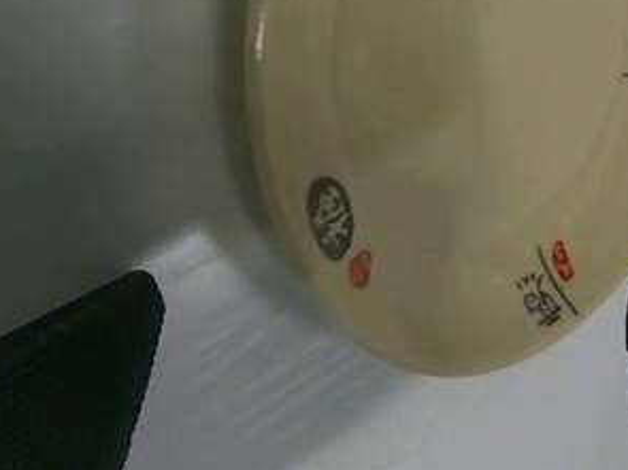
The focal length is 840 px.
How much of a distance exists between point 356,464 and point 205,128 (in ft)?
0.301

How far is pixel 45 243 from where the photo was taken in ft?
0.467

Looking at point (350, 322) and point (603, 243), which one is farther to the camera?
point (603, 243)

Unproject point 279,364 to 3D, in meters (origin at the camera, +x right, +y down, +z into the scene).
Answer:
(-0.007, 0.027, 0.178)

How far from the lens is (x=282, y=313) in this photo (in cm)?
17.5

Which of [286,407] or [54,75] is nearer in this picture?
[54,75]

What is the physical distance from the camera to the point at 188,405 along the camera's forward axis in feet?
0.548

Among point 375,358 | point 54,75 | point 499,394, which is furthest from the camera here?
point 499,394

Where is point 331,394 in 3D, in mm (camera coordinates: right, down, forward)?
(4, 35, 189)

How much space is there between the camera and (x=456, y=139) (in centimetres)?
19.1

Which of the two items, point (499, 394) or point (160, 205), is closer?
point (160, 205)

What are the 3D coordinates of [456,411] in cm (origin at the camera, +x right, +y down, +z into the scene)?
(3.8, 4.6, 21.8)

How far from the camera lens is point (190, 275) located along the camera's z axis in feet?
0.524

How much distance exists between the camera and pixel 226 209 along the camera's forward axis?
16.1 centimetres

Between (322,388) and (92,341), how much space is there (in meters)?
0.071

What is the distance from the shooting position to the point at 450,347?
201 millimetres

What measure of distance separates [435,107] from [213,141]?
5.5 cm

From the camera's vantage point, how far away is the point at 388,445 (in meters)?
0.205

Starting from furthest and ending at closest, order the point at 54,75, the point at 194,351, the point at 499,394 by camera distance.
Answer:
the point at 499,394, the point at 194,351, the point at 54,75

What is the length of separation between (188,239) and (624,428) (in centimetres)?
18.7

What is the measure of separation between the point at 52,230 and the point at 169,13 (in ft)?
0.134

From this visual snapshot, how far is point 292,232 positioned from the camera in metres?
0.163

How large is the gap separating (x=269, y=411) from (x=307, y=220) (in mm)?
43
